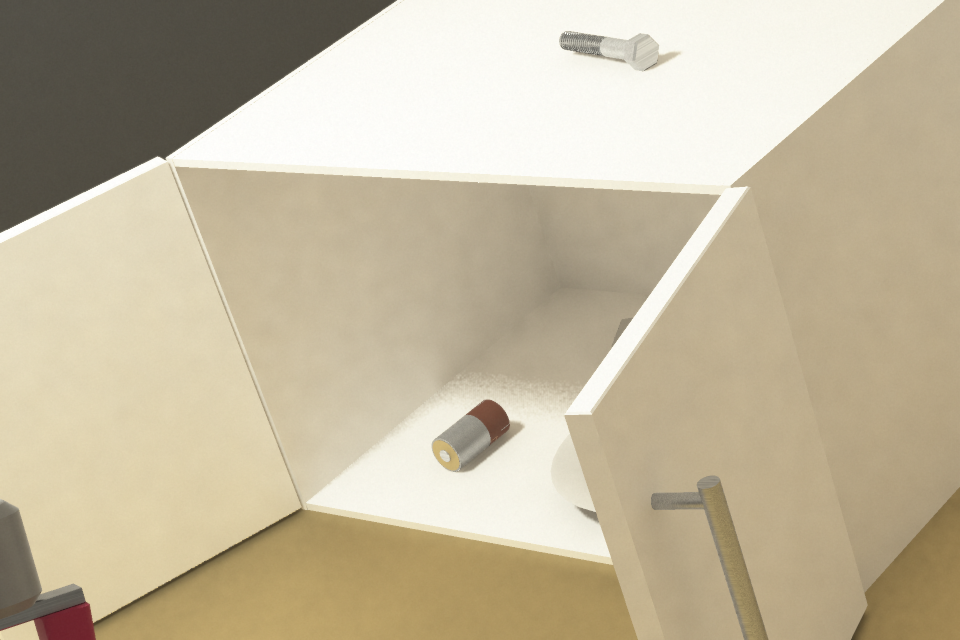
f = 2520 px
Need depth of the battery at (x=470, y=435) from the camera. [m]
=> 1.65 metres.
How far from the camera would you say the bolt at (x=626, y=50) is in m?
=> 1.46 metres.
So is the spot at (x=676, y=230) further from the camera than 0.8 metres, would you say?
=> Yes.
